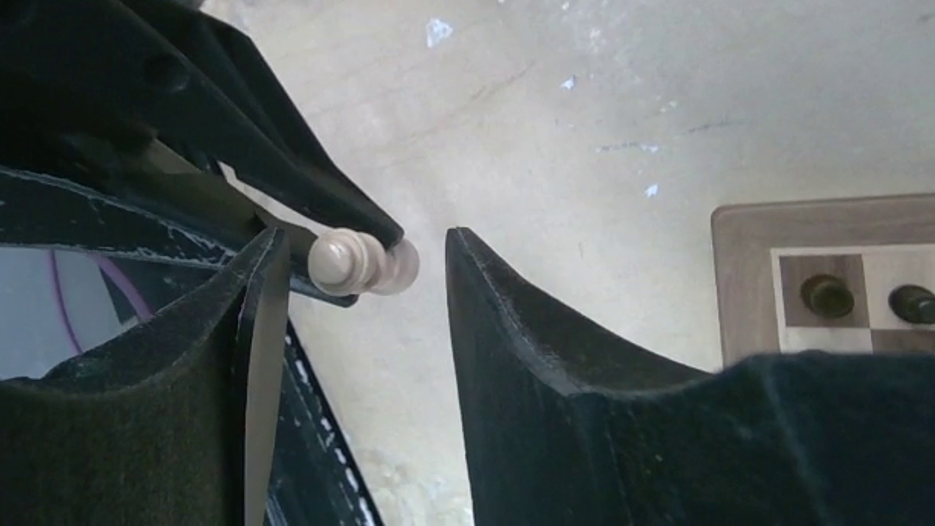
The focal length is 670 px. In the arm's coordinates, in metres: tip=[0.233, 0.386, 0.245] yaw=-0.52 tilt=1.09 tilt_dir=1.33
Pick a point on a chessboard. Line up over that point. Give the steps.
Chessboard: at (862, 275)
Where the gripper would land: (575, 247)
Error right in the image ≈ 0.122 m
Error up in the image ≈ -0.013 m
Image right, in the arm's axes = (cos(yaw), sin(yaw)) = (cos(-0.52), sin(-0.52)) = (0.868, -0.497)
Image up, in the arm's axes = (-sin(yaw), cos(yaw)) = (0.497, 0.868)
Move = error right · image right + error up · image up = 0.122 · (0.868, -0.497) + (-0.013) · (0.497, 0.868) = (0.099, -0.072) m
Target = tip + move = (0.233, 0.386) + (0.099, -0.072) = (0.332, 0.314) m
Length of the move = √(0.099² + (-0.072)²) = 0.122 m
Lined up to begin with (within 0.02 m)? 0.122 ≥ 0.02, so no
